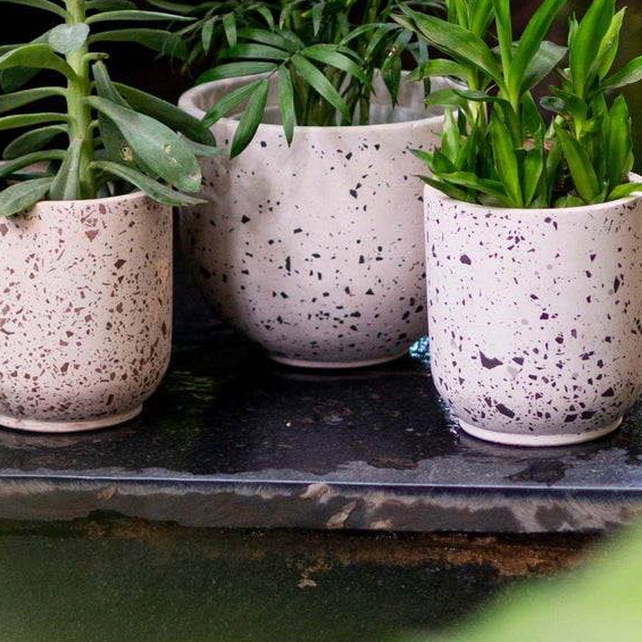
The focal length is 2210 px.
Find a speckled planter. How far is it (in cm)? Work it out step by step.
Position in the image: (315, 235)
Endpoints: (300, 127), (334, 368)
Apparent size = √((334 − 300)² + (368 − 127)²) = 243 px
Actual size ≈ 13.2 cm
Depth = focal length × actual size ÷ apparent size = 2210 × 13.2 ÷ 243 = 120.0 cm
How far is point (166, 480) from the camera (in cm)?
112.1
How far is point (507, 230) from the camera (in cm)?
110.0
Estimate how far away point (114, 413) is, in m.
1.178
